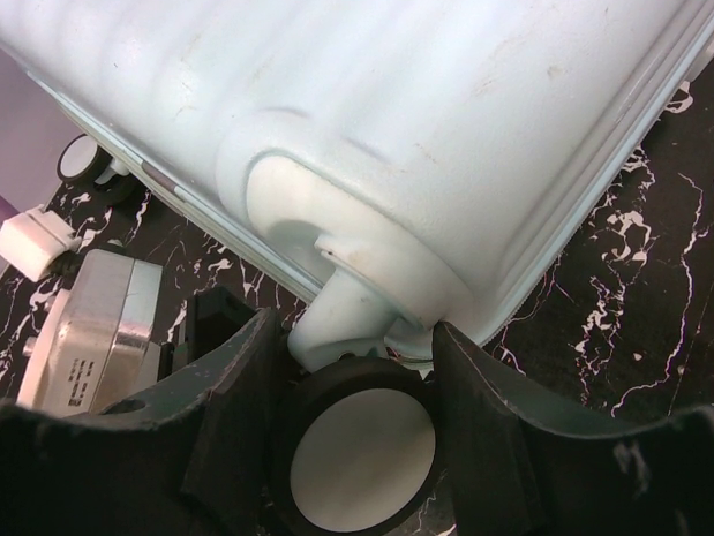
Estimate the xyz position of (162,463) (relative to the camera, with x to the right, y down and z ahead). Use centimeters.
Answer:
(-2.2, 2.2, 5.1)

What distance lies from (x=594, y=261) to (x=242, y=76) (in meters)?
0.289

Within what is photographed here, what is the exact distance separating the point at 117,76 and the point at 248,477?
0.512 ft

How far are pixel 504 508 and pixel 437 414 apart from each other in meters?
0.065

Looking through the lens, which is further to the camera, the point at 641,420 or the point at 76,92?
the point at 641,420

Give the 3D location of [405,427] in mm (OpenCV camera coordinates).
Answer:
(14, 46, 130)

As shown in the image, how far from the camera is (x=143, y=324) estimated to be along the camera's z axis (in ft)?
0.447

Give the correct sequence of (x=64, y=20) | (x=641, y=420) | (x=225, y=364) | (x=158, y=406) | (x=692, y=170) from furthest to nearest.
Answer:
(x=692, y=170), (x=641, y=420), (x=64, y=20), (x=225, y=364), (x=158, y=406)

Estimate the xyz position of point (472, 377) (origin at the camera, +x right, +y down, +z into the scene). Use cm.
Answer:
(2.4, 2.3, 9.5)

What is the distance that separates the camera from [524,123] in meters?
0.125

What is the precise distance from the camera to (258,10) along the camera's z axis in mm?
151

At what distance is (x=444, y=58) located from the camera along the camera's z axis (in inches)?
5.07

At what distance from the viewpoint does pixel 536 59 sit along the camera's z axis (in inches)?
4.96

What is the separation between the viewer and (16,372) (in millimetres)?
423

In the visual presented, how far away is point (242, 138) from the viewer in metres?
0.140

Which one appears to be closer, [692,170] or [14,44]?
[14,44]

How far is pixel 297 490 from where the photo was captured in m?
0.122

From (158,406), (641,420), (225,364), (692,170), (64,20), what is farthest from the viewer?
(692,170)

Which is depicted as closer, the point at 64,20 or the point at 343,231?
the point at 343,231

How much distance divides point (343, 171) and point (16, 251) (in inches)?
4.53

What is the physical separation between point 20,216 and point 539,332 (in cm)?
30.8

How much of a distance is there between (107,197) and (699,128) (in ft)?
1.728

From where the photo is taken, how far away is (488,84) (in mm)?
125
